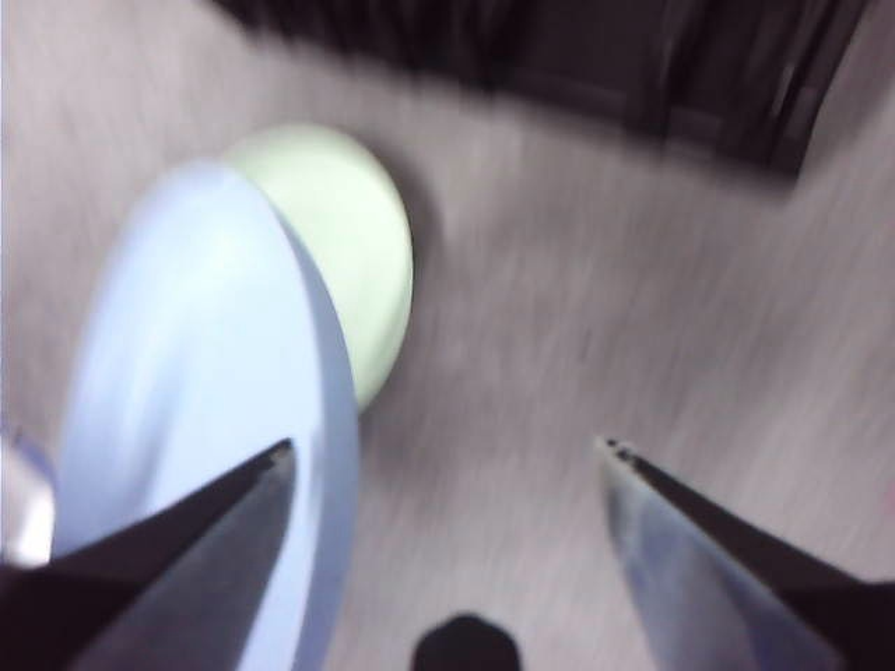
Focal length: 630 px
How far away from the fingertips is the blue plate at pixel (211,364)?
around 0.136 m
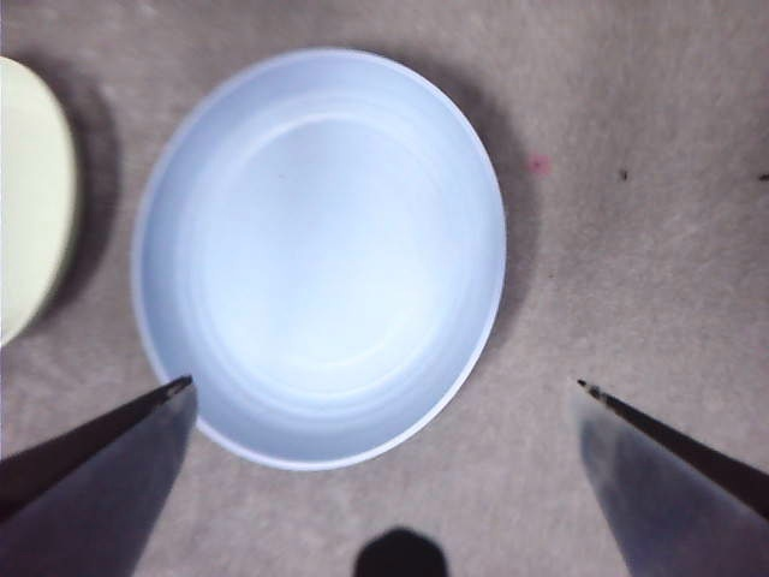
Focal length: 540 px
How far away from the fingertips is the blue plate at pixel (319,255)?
around 0.160 m
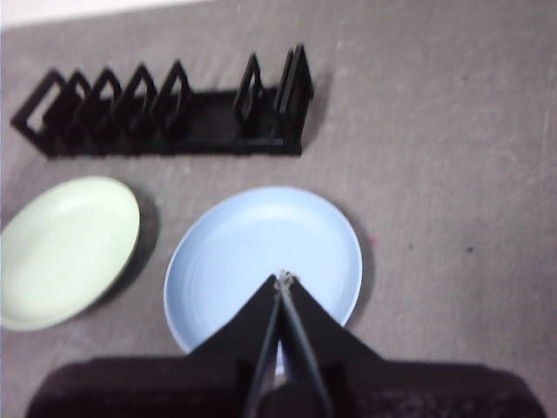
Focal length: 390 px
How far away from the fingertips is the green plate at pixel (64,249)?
around 0.447 m
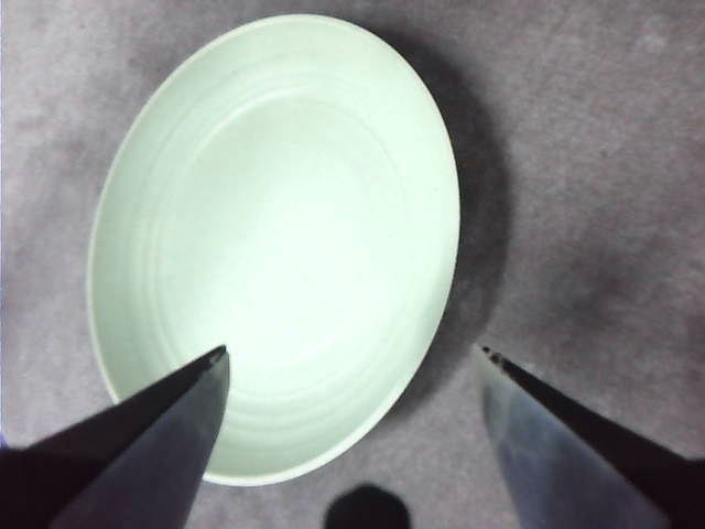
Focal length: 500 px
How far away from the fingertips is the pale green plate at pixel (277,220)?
around 0.117 m
